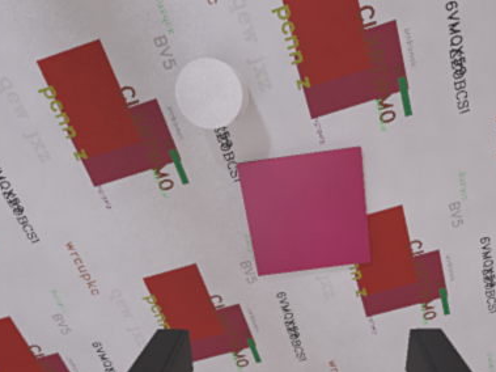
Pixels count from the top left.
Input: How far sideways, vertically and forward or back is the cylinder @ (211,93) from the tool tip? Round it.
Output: Estimate: 6 centimetres left, 8 centimetres up and 14 centimetres forward.
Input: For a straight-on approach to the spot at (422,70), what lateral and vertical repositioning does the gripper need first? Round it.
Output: Move 9 centimetres right and 10 centimetres up.
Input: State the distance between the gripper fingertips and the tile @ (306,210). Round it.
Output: approx 17 centimetres
